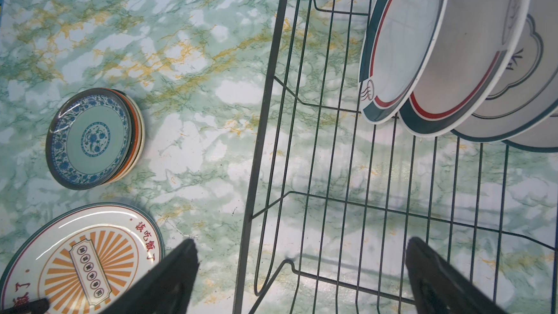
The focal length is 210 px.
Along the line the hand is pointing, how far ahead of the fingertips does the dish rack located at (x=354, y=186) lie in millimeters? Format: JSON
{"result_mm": 180}
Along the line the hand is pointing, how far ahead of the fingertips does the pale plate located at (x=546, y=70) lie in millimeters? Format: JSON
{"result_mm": 111}
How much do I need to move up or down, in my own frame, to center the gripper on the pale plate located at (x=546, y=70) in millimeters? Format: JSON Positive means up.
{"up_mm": 50}
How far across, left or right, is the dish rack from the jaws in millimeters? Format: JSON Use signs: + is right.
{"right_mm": 83}
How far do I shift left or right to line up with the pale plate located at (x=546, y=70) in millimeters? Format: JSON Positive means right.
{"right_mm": 198}
